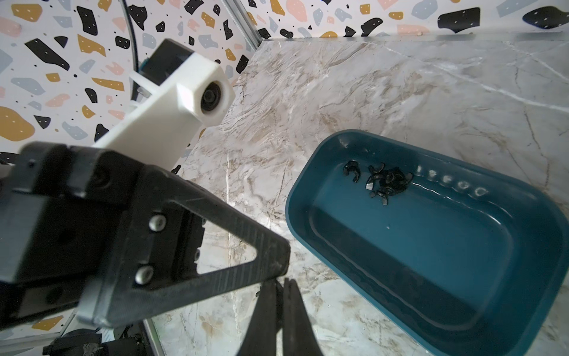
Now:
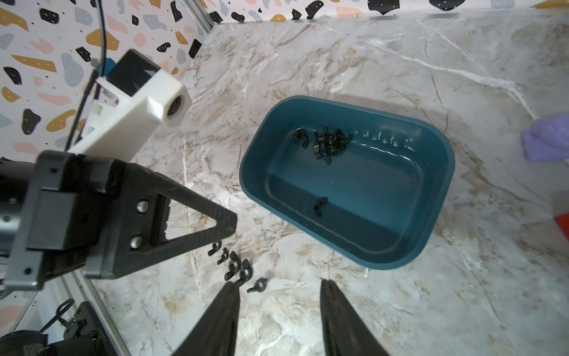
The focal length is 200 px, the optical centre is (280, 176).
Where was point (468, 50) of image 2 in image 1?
out of view
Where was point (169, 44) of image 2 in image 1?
[219, 61]
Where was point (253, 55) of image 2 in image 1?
[301, 74]
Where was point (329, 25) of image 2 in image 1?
[389, 45]
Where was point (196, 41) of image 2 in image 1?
[243, 57]
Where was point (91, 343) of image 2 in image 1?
[135, 347]
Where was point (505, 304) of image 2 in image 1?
out of view
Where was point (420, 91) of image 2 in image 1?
[507, 131]
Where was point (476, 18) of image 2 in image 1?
out of view
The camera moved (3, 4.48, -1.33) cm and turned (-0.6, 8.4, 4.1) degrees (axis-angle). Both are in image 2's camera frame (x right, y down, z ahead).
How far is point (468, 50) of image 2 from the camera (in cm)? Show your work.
In image 1: out of view, so can't triangulate
Estimated depth: about 29.2 cm
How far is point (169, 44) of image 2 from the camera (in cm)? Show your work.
In image 1: (219, 61)
Lens distortion: small, but non-square pixels can throw off triangulation
Estimated depth: about 59.5 cm
